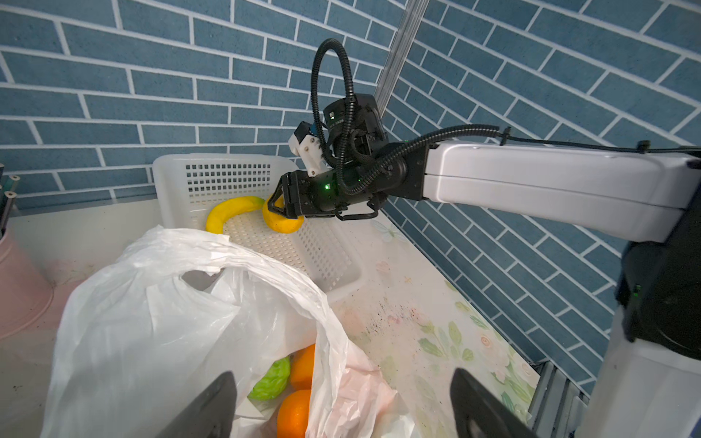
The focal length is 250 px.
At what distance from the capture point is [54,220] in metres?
0.404

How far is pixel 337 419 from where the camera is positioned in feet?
0.924

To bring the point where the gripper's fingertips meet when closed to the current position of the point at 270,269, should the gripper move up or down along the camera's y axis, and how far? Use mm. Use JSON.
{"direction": "up", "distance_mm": 29}

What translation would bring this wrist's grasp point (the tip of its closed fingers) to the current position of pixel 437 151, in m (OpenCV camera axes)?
(0.094, -0.130, 0.144)

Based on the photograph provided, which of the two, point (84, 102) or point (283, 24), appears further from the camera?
point (283, 24)

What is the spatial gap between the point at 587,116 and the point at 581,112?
0.013m

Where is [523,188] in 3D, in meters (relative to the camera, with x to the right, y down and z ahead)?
(0.153, -0.039, 0.205)

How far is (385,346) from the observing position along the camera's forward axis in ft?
1.507

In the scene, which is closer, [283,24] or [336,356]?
[336,356]

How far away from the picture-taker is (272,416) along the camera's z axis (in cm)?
32.6

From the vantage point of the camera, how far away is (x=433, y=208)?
0.702 meters

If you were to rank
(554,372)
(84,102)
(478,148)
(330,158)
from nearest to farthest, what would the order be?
1. (478,148)
2. (330,158)
3. (84,102)
4. (554,372)

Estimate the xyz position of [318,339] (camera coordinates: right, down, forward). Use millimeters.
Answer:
(-24, 100, 262)

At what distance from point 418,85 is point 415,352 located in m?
0.614

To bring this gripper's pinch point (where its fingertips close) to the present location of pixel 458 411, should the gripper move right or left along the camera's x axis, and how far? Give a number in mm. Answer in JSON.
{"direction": "right", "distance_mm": 41}

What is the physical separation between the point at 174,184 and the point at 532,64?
71.5 centimetres

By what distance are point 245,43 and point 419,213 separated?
1.866ft

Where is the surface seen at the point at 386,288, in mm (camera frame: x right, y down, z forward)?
(101, 105, 555)

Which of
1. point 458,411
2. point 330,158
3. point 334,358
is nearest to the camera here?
point 458,411

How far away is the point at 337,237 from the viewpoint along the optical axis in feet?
1.484

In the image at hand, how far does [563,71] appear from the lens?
45.2 centimetres

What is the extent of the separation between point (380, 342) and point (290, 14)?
59.9 cm

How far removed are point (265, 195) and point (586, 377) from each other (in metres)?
0.806

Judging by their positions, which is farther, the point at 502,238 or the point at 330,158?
the point at 502,238

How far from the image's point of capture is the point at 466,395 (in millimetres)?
79

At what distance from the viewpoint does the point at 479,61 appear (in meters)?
0.542

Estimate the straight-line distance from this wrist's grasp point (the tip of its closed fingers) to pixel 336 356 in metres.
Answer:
0.188
